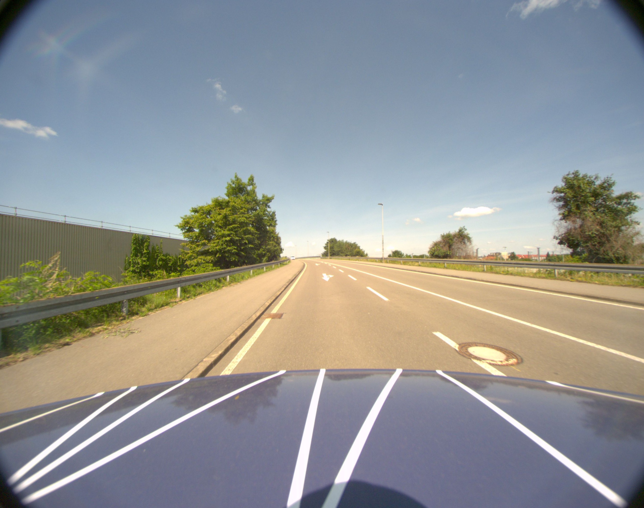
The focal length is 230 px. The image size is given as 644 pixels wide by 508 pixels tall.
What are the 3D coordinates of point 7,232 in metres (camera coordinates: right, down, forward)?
(-24.38, -1.86, 17.44)

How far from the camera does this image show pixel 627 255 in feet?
32.4

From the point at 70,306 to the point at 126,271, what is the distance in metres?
29.5

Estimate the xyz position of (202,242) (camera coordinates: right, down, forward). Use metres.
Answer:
(-8.89, -1.01, 16.68)

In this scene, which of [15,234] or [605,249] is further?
[15,234]

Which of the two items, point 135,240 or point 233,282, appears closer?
point 233,282

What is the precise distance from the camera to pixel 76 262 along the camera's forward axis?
21788 mm

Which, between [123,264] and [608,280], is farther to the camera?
[123,264]

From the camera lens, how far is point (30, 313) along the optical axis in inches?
132

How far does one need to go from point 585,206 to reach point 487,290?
760cm

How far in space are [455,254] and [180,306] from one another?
78.1 feet

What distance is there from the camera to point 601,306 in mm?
6189

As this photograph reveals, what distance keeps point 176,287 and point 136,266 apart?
91.0ft

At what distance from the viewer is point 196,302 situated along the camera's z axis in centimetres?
749

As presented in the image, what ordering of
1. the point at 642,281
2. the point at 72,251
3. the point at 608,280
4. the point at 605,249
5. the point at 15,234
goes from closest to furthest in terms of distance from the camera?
the point at 642,281, the point at 608,280, the point at 605,249, the point at 15,234, the point at 72,251

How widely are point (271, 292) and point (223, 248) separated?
8.48m

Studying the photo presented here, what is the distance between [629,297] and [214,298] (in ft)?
42.8

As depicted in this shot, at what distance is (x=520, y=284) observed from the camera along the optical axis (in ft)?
32.0

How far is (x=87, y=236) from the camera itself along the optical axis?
22761mm

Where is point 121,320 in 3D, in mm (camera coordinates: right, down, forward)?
(-4450, 1419, 4999)

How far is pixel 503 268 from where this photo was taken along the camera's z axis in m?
12.6

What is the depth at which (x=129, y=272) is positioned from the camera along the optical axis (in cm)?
2679

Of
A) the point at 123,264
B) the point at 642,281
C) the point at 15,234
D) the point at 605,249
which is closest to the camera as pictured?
the point at 642,281
